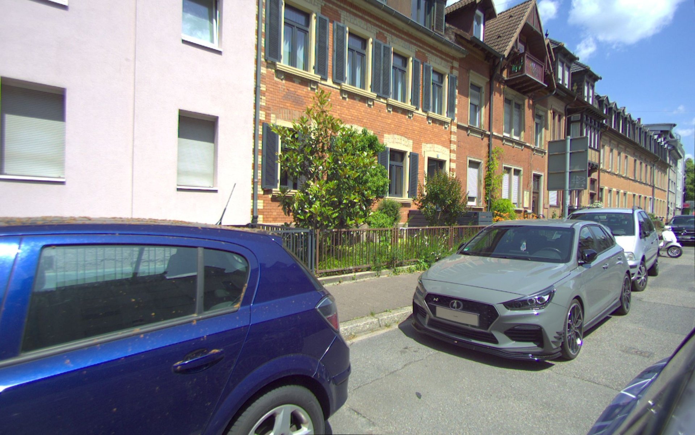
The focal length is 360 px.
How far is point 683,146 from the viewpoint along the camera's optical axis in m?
55.6

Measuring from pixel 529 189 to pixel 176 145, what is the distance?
17.4 metres

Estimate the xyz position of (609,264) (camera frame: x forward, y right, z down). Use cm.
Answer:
(473, 350, 65)

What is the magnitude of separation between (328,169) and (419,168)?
22.4 ft

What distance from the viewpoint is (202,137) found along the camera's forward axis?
8405mm

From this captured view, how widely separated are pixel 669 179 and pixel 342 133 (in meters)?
56.0

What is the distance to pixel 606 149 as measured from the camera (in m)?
28.1

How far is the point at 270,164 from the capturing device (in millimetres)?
9233

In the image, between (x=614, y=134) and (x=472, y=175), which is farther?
(x=614, y=134)

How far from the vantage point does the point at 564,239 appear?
205 inches

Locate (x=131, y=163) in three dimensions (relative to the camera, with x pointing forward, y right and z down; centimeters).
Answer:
(732, -430, -98)

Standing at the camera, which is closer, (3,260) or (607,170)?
(3,260)

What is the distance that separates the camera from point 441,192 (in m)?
10.1

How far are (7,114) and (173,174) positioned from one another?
281 centimetres

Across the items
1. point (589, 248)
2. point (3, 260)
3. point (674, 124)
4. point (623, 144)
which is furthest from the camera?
point (674, 124)

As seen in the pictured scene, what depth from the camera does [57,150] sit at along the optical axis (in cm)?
679

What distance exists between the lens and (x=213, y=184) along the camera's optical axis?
8.56 meters

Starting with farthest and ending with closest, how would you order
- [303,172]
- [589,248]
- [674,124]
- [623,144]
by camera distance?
[674,124] > [623,144] > [303,172] > [589,248]

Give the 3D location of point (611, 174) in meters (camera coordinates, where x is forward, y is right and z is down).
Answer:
(28.70, 21.46, -3.01)

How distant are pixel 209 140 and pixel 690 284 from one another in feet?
37.1

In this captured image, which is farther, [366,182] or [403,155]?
[403,155]

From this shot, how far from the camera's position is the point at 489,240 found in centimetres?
522

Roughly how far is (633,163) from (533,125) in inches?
841
